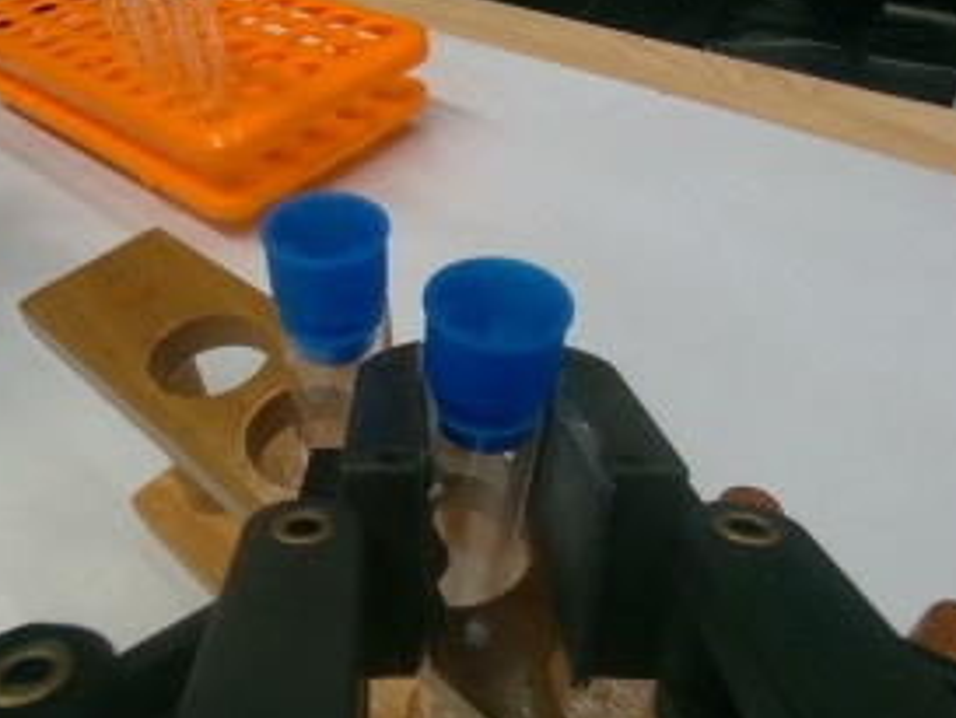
Suppose the orange rack at [320, 54] gets flicked horizontally so it crosses the whole picture before leaving. Does it go left or right? Answer: Right.
Where would you grab the orange rack at [320, 54], its right or left side, to pull it out toward the nearest side edge of the image? Answer: Left.
